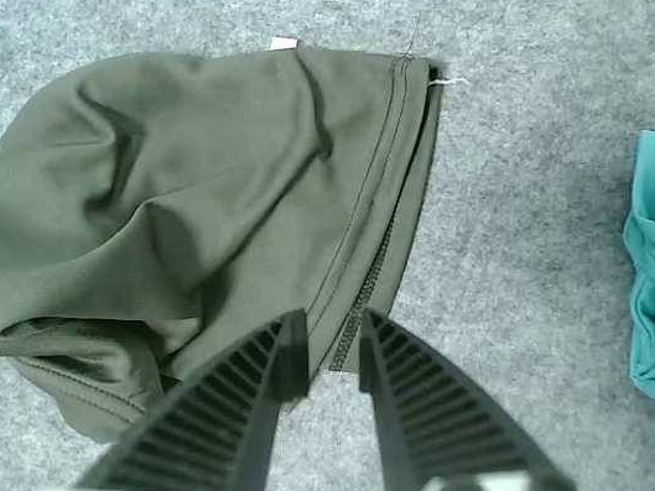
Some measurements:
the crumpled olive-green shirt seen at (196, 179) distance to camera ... 11 inches
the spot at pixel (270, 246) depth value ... 11 inches
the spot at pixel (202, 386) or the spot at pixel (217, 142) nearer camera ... the spot at pixel (202, 386)
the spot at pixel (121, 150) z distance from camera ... 11 inches
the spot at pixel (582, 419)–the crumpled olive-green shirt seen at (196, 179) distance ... 9 inches
